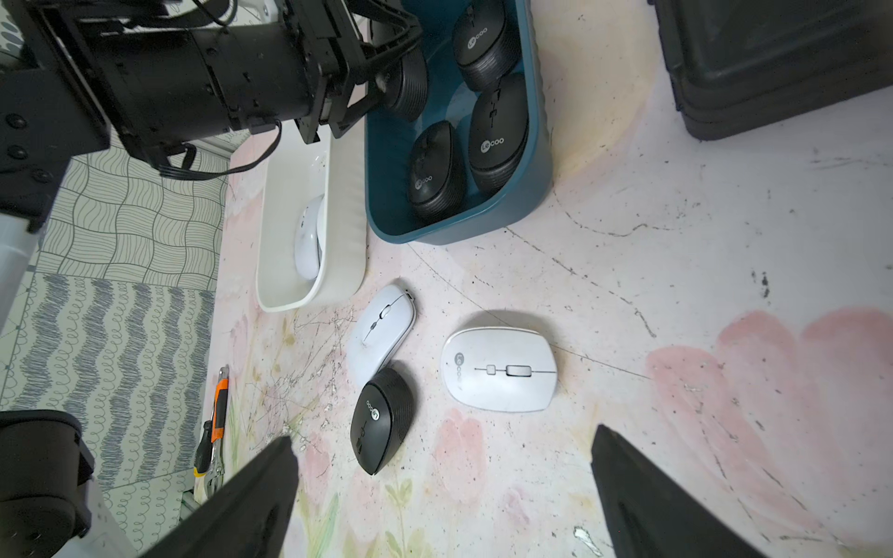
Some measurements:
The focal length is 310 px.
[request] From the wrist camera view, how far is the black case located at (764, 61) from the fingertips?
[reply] 19.6 cm.
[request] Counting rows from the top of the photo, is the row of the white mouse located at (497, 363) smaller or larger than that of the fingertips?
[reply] Smaller.
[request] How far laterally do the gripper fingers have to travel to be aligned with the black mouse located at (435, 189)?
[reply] Left by 0.8 cm.
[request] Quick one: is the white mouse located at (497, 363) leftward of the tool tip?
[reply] No.
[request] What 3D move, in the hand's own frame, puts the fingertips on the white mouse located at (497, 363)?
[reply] Right by 3.9 cm, down by 6.6 cm and forward by 11.2 cm.
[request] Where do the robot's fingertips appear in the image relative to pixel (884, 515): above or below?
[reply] Above.
